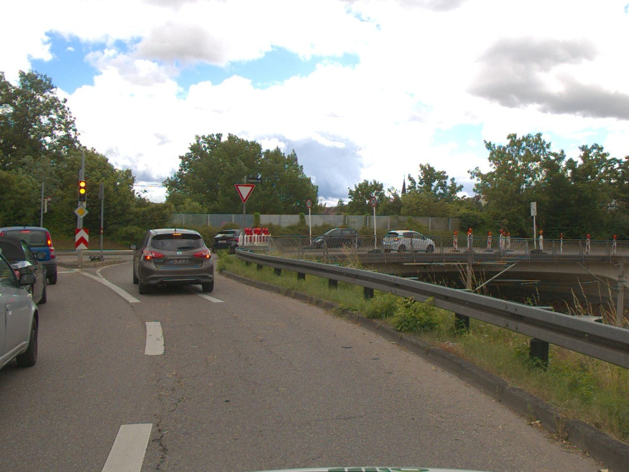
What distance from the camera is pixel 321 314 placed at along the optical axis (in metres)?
11.9

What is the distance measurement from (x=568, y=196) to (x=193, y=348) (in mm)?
56103

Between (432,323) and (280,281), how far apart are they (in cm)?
760

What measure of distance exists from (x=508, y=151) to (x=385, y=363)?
55.3 metres

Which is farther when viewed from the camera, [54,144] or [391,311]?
[54,144]

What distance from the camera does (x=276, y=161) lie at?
7831cm

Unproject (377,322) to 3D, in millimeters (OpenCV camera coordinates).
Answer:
(1001, 1304, 10027)

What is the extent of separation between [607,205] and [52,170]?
2107 inches

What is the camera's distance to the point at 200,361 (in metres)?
7.79

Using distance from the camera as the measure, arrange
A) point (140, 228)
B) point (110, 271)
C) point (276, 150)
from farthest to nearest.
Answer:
point (276, 150)
point (140, 228)
point (110, 271)

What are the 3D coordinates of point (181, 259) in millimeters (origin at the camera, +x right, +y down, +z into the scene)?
(-3072, 512, 14902)

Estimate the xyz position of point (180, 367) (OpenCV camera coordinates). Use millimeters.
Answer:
(-1533, 1434, 7386)

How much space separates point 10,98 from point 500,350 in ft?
178

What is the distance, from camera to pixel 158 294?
603 inches

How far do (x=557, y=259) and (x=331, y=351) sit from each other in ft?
119

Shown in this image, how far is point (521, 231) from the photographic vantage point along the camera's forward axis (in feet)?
196

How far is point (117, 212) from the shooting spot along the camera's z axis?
152 feet

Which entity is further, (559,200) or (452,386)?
(559,200)

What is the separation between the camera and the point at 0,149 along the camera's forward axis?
54.4 meters

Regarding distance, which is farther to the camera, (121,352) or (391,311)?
(391,311)

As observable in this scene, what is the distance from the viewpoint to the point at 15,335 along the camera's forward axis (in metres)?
6.41

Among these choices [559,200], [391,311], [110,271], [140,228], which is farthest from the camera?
[559,200]

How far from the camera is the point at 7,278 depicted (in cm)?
670
